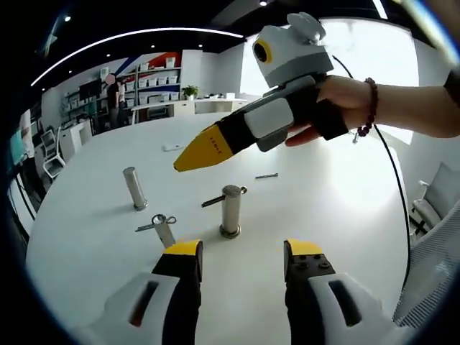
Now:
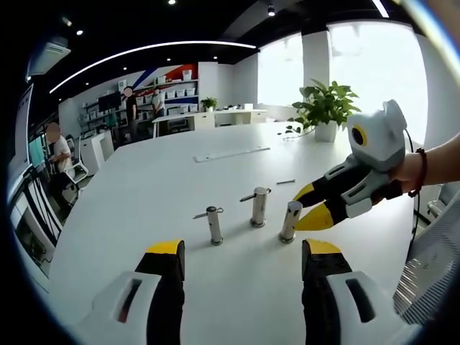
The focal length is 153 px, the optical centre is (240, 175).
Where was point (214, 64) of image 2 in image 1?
[199, 52]
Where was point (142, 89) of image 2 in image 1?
[124, 76]
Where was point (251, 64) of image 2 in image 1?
[237, 53]
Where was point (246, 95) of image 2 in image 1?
[228, 84]
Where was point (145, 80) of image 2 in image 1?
[128, 67]
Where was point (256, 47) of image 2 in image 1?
[244, 37]
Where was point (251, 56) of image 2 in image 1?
[238, 45]
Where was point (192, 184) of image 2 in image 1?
[156, 177]
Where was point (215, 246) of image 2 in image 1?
hidden
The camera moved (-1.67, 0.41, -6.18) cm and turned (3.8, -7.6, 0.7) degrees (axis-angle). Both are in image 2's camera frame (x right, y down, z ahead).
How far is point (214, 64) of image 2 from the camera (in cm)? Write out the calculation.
Same point in image 1: (199, 52)
Lens distortion: too large to triangulate
Depth by eye ≈ 447.9 cm
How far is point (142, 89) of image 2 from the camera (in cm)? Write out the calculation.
Same point in image 1: (124, 76)
Lens distortion: too large to triangulate
Depth by eye ≈ 379.0 cm
